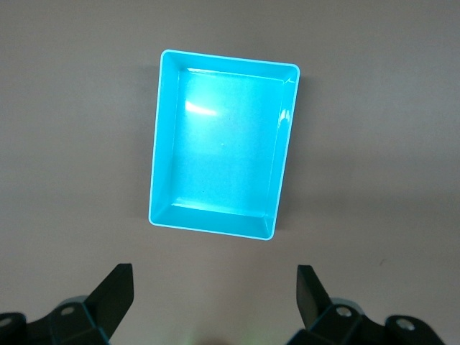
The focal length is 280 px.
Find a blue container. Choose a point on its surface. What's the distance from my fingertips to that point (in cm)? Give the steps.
Where the fingertips would meet: pixel (214, 280), depth ≈ 16.4 cm
Blue container: pixel (226, 108), depth ≈ 58.8 cm
Forward = object depth − fingertip depth = 58.8 − 16.4 = 42.4 cm
Right of the fingertips ≈ -0.3 cm
Down from the fingertips ≈ -20.4 cm
Total distance = √(forward² + right² + down²) = √(42.4² + (-0.3)² + (-20.4)²) = 47.1 cm
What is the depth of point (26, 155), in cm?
62.1
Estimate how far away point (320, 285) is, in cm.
12.8
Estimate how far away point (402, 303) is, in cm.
65.7
